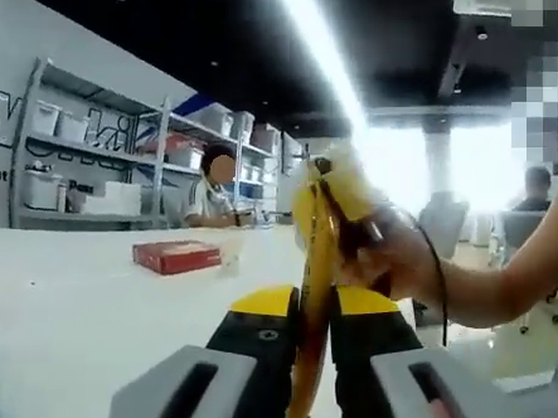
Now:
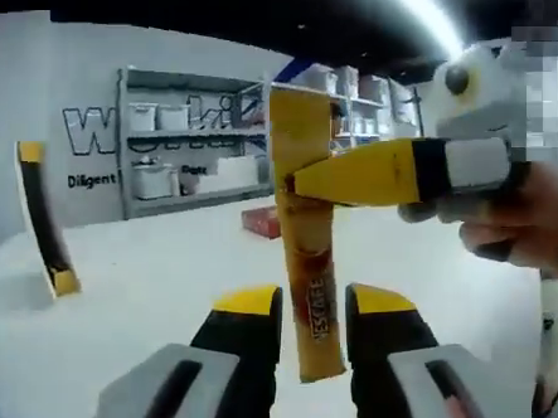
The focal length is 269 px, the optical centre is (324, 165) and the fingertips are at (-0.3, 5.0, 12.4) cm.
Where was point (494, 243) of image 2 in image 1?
[378, 277]
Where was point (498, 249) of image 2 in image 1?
[378, 284]
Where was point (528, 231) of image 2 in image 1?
[404, 267]
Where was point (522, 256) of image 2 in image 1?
[399, 289]
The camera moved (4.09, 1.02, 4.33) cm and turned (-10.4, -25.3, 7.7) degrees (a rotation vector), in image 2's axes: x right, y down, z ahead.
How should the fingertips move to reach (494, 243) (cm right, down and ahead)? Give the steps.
In image 1: (378, 277)
Lens distortion: too large to triangulate
Estimated depth ≈ 16.1 cm
Right of the camera ≈ 12.4 cm
Down from the camera ≈ 5.7 cm
From the fingertips = (right, down, depth) − fingertips = (12.4, 5.7, 16.1) − (-0.3, 5.0, 12.4) = (12.7, 0.7, 3.7) cm
Between the fingers? no
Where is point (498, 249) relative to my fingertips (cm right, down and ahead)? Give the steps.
In image 1: (378, 284)
Lens distortion: too large to triangulate
Estimated depth ≈ 15.9 cm
Right of the camera ≈ 12.7 cm
Down from the camera ≈ 6.2 cm
From the fingertips = (right, down, depth) − fingertips = (12.7, 6.2, 15.9) − (-0.3, 5.0, 12.4) = (13.0, 1.2, 3.5) cm
Between the fingers? no
